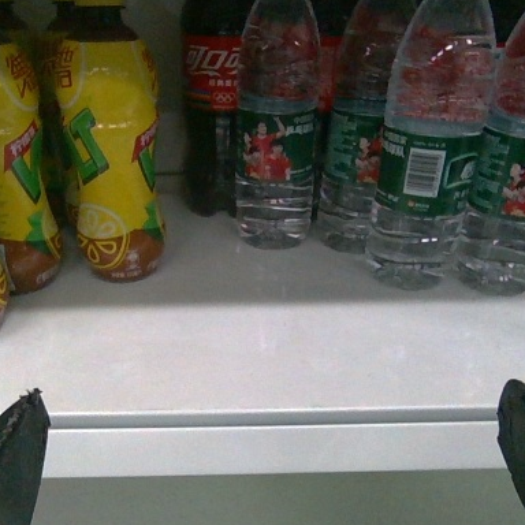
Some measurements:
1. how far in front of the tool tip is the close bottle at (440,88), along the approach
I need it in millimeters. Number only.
281
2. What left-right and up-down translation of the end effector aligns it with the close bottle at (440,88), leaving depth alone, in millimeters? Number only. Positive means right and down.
[+131, -10]
